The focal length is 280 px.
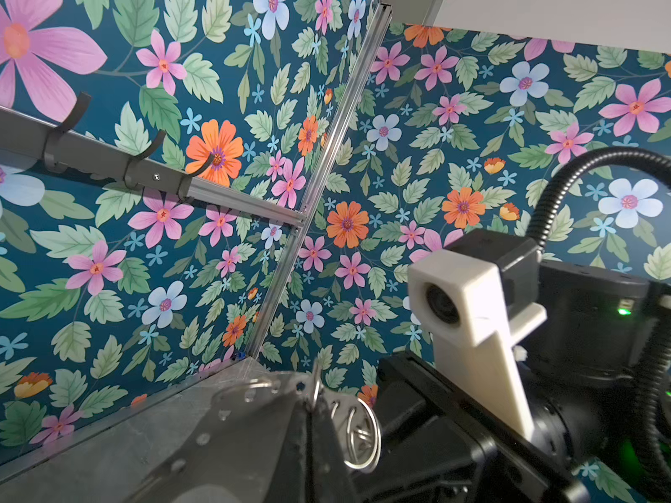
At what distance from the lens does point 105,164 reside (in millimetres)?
289

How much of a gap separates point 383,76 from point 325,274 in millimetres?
514

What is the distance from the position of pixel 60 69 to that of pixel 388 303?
2.258 ft

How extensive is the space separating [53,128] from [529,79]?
82.6 cm

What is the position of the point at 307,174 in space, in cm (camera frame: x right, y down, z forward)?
(-8.0, -19.3, 75.3)

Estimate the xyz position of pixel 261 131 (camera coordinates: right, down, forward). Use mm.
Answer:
(-145, -215, 533)

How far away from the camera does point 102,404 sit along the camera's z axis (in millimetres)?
439

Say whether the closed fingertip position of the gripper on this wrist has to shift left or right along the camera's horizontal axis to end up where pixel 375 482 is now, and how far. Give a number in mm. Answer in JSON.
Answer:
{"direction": "right", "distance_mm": 25}

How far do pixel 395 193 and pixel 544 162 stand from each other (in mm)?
308

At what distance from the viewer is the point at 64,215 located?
30.5cm

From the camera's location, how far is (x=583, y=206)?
0.610 meters

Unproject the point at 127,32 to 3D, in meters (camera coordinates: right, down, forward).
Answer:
(-0.229, -0.226, 0.293)

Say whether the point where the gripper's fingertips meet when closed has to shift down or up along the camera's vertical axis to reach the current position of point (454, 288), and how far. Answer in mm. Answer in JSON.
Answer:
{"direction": "up", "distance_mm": 38}

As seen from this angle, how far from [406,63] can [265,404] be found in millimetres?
835

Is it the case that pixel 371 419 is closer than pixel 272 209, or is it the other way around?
pixel 371 419

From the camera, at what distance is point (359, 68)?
75.4cm

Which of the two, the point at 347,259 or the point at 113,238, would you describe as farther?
the point at 347,259

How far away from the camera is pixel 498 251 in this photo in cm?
12.1

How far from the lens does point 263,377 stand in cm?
10.2

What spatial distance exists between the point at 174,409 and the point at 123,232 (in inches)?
13.21

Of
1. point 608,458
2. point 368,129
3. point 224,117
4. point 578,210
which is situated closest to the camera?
point 608,458

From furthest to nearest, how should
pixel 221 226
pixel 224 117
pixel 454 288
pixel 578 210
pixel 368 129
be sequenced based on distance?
pixel 368 129 > pixel 578 210 > pixel 221 226 > pixel 224 117 > pixel 454 288

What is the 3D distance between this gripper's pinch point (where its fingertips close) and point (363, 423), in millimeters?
34

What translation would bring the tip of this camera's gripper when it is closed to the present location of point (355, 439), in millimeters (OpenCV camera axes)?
(16, 19, 20)

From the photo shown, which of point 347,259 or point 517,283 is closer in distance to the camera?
point 517,283

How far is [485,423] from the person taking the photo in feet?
0.464

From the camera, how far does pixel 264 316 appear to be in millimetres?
815
